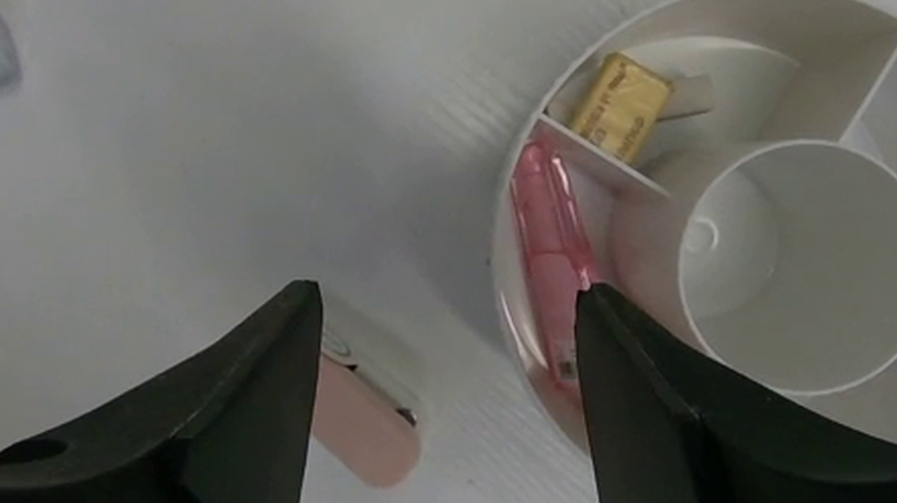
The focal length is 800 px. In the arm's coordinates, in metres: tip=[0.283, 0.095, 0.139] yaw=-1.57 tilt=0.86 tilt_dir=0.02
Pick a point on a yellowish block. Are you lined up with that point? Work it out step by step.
Yellowish block: at (624, 102)
Where the gripper would land if lowered vertically: (459, 247)
Gap right in the picture ≈ 0.050 m
Gap up in the picture ≈ 0.048 m
Picture right, in the arm's axes = (cos(yaw), sin(yaw)) = (cos(-1.57), sin(-1.57)) = (0.001, -1.000)
Picture up, in the arm's axes = (-sin(yaw), cos(yaw)) = (1.000, 0.001)
Move = gap right * picture right + gap up * picture up = 0.050 * (0.001, -1.000) + 0.048 * (1.000, 0.001) = (0.048, -0.050) m
Target = tip + move = (0.283, 0.095) + (0.048, -0.050) = (0.331, 0.045) m
Length of the move = sqrt(0.048^2 + (-0.050)^2) = 0.069 m
Lined up (within 0.02 m)? 0.069 >= 0.02, so no
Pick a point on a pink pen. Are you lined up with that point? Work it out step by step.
Pink pen: at (557, 248)
Where the gripper would land if lowered vertically: (459, 247)
Gap right in the picture ≈ 0.029 m
Gap up in the picture ≈ 0.005 m
Picture right, in the arm's axes = (cos(yaw), sin(yaw)) = (cos(-1.57), sin(-1.57)) = (0.001, -1.000)
Picture up, in the arm's axes = (-sin(yaw), cos(yaw)) = (1.000, 0.001)
Move = gap right * picture right + gap up * picture up = 0.029 * (0.001, -1.000) + 0.005 * (1.000, 0.001) = (0.005, -0.029) m
Target = tip + move = (0.283, 0.095) + (0.005, -0.029) = (0.288, 0.066) m
Length of the move = sqrt(0.005^2 + (-0.029)^2) = 0.029 m
Lined up (within 0.02 m)? 0.029 >= 0.02, so no
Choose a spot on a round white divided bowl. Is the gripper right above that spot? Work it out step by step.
Round white divided bowl: at (841, 163)
Where the gripper would land if lowered vertically: (459, 247)
Gap right in the picture ≈ 0.094 m
Gap up in the picture ≈ 0.028 m
Picture right, in the arm's axes = (cos(yaw), sin(yaw)) = (cos(-1.57), sin(-1.57)) = (0.001, -1.000)
Picture up, in the arm's axes = (-sin(yaw), cos(yaw)) = (1.000, 0.001)
Move = gap right * picture right + gap up * picture up = 0.094 * (0.001, -1.000) + 0.028 * (1.000, 0.001) = (0.028, -0.094) m
Target = tip + move = (0.283, 0.095) + (0.028, -0.094) = (0.311, 0.001) m
Length of the move = sqrt(0.028^2 + (-0.094)^2) = 0.098 m
Lined up (within 0.02 m)? 0.098 >= 0.02, so no
